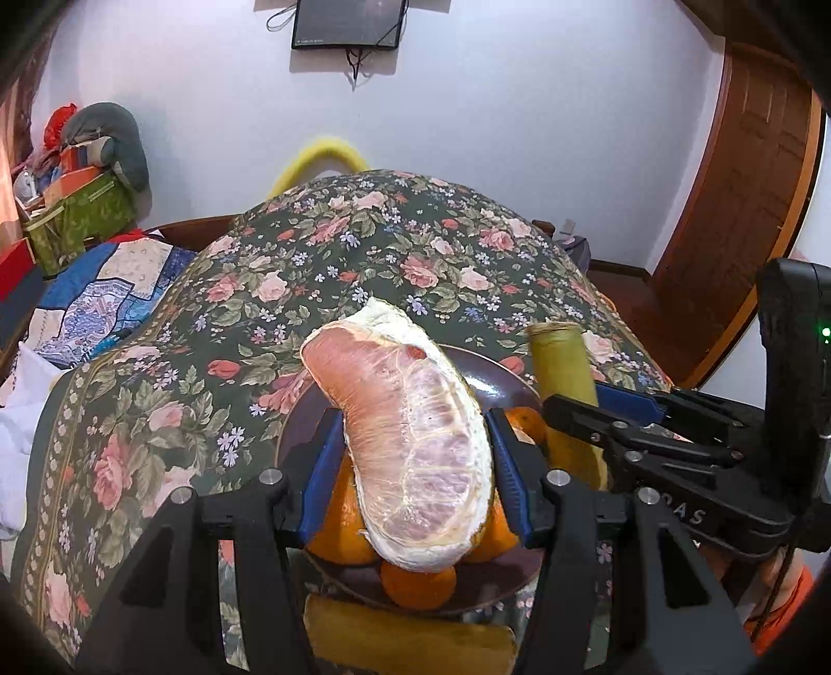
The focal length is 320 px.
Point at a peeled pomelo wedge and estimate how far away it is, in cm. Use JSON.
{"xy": [416, 436], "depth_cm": 10.0}
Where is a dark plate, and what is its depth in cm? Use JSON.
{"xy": [483, 584], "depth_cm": 13.3}
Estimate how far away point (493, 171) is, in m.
1.297
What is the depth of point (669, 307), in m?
1.607
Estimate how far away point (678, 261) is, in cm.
151.2
